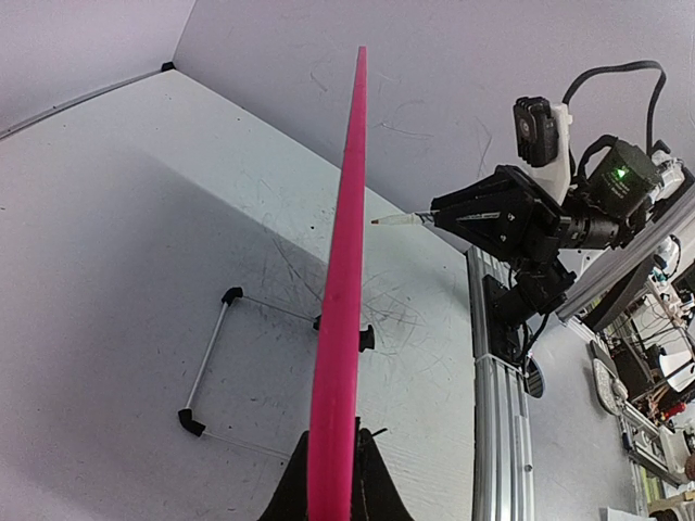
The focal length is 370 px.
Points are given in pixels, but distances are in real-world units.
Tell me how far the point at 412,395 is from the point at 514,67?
551 mm

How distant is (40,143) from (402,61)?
1.878ft

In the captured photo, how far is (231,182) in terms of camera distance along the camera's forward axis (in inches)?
19.25

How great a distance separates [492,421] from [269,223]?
15.72 inches

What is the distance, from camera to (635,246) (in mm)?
624

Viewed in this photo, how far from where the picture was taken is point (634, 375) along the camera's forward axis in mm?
1555

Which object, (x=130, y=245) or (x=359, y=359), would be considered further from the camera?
(x=359, y=359)

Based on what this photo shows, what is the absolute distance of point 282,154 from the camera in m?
0.61

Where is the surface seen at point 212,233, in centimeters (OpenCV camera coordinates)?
(-14.6, -2.3, 41.2)

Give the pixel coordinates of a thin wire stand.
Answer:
[203, 364]

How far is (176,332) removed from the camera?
1.017 feet

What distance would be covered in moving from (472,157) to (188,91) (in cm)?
54.0

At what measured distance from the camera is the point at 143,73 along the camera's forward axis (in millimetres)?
586

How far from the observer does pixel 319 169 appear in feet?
2.10

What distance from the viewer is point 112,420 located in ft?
0.75

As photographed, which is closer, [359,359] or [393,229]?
[359,359]

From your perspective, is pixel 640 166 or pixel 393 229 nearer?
pixel 640 166

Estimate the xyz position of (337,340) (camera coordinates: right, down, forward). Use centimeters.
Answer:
(0.0, 1.4, 6.0)
